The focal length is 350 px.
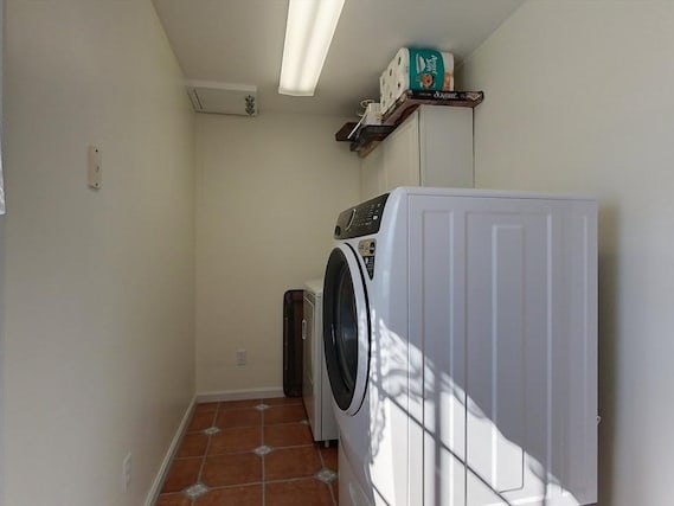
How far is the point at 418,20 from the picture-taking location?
5.63 ft

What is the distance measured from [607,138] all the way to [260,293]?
96.2 inches

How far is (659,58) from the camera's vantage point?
1053mm

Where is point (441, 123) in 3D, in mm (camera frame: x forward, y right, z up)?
(1921, 567, 702)

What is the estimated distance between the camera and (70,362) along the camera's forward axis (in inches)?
38.7

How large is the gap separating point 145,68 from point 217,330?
1.94 m

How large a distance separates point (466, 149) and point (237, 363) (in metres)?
2.32

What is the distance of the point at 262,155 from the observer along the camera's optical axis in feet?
9.57

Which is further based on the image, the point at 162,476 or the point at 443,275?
the point at 162,476

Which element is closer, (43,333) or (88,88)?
(43,333)

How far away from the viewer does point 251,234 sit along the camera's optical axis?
2926 mm

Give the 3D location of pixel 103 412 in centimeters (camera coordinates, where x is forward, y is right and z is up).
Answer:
(118, -77, -53)

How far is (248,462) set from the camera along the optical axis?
6.74ft

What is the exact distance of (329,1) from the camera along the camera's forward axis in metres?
1.51

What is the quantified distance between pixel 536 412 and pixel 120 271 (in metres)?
1.51

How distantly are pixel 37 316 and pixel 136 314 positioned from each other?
26.8 inches

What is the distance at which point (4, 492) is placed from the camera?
73 centimetres

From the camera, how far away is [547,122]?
4.82ft

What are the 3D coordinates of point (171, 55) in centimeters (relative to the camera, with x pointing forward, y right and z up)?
(202, -94, 112)

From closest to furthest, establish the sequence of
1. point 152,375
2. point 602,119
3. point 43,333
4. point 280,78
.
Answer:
point 43,333 < point 602,119 < point 152,375 < point 280,78

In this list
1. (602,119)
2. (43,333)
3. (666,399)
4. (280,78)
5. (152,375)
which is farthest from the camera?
(280,78)

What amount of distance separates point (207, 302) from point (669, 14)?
294 centimetres

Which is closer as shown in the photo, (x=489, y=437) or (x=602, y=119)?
(x=489, y=437)
